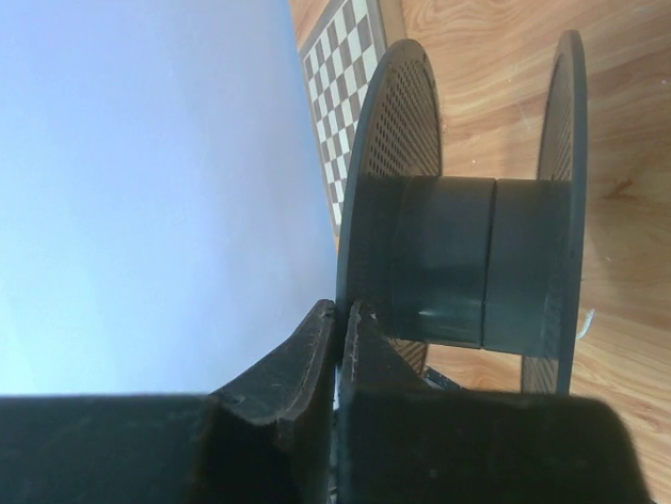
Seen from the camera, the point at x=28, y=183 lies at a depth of 28.5 inches.
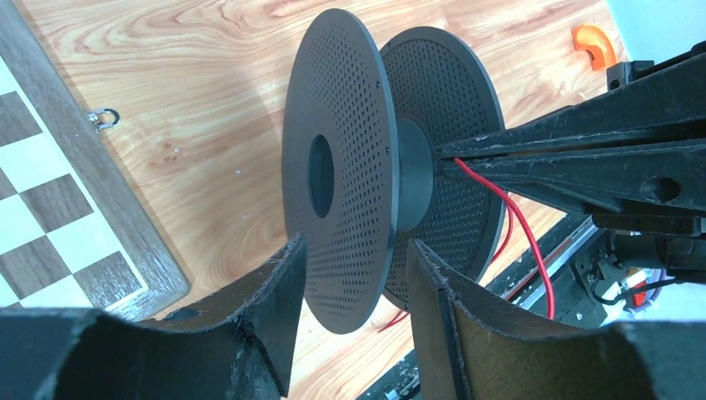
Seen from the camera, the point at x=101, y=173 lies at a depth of 9.8 inches.
